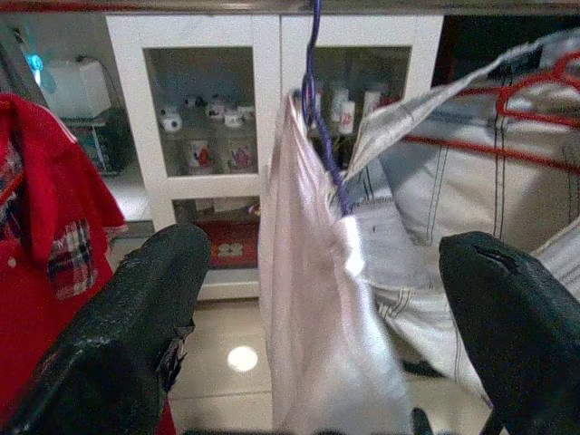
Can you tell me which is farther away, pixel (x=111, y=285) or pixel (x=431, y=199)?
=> pixel (x=431, y=199)
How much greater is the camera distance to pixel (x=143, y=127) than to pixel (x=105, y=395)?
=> 778 millimetres
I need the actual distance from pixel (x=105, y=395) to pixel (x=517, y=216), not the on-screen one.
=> 398 millimetres
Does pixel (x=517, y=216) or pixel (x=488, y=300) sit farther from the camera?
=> pixel (x=517, y=216)
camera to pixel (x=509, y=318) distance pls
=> 71 millimetres
